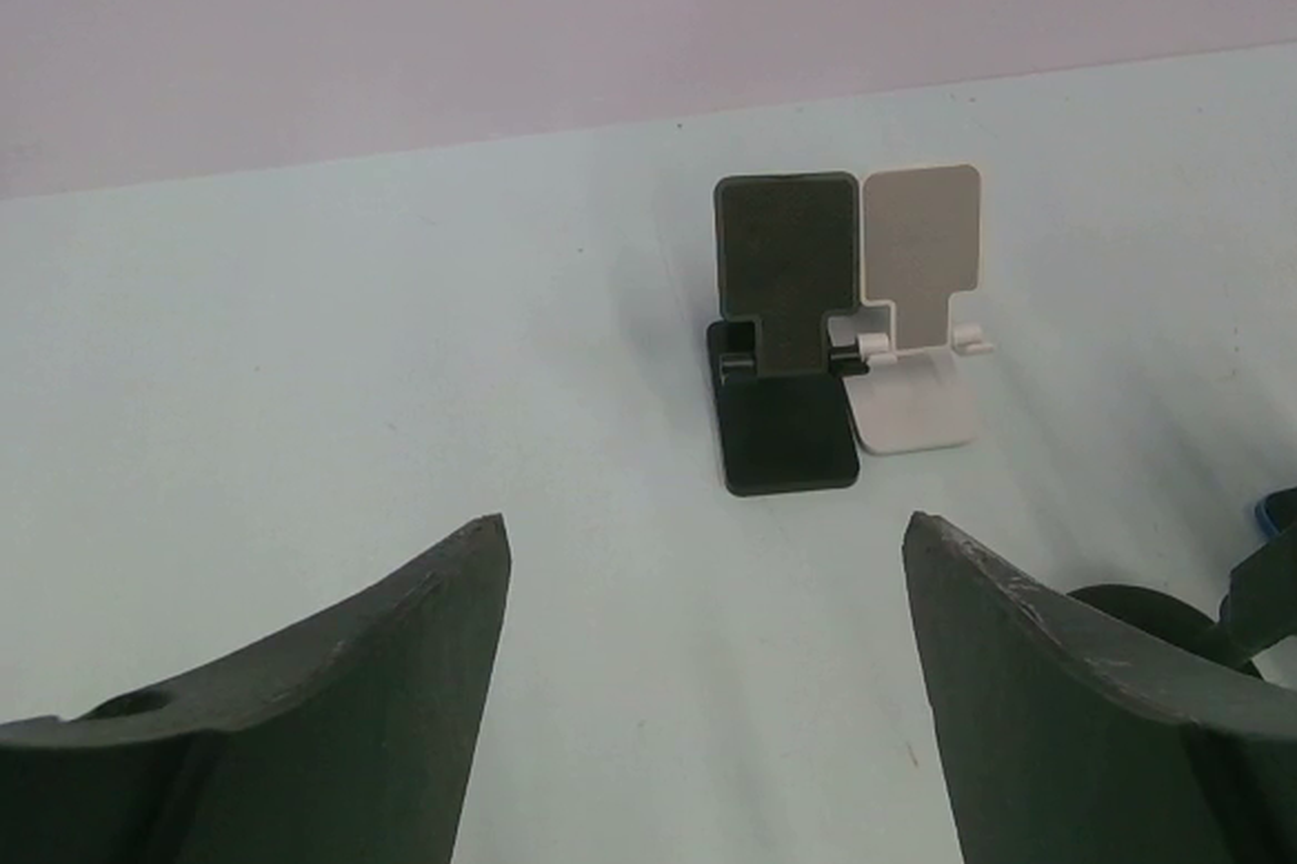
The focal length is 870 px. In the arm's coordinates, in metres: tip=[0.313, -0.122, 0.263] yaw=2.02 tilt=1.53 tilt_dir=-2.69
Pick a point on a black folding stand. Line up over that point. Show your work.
Black folding stand: pixel (782, 334)
Where the gripper would land: (706, 826)
Gap right in the picture ≈ 0.036 m
Gap up in the picture ≈ 0.204 m
Picture right, in the arm's axes = (cos(yaw), sin(yaw)) = (cos(2.02), sin(2.02)) = (-0.434, 0.901)
Picture up, in the arm's axes = (-sin(yaw), cos(yaw)) = (-0.901, -0.434)
Move = gap right × picture right + gap up × picture up = 0.036 × (-0.434, 0.901) + 0.204 × (-0.901, -0.434) = (-0.199, -0.056) m
Goal = tip + move = (0.313, -0.122) + (-0.199, -0.056) = (0.114, -0.178) m
Length of the move = √((-0.199)² + (-0.056)²) = 0.207 m
Lined up before moving (within 0.02 m)? 0.207 ≥ 0.02, so no
